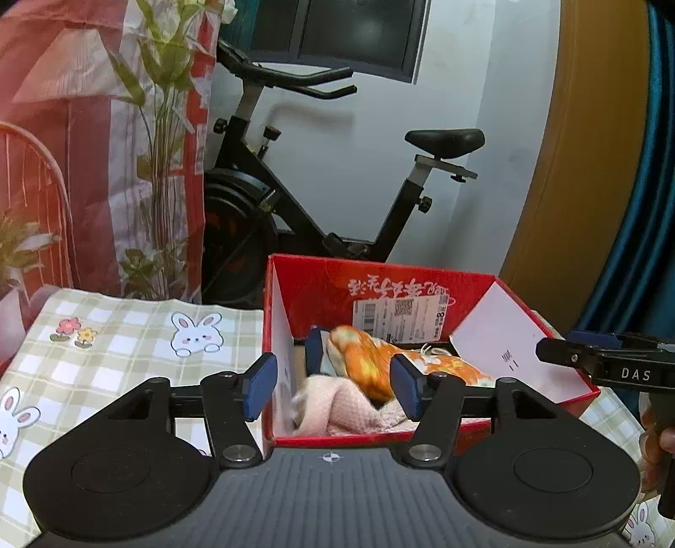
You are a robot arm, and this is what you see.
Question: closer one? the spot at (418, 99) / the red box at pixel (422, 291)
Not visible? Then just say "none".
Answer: red box at pixel (422, 291)

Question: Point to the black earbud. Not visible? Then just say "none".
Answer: none

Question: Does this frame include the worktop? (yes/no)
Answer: Yes.

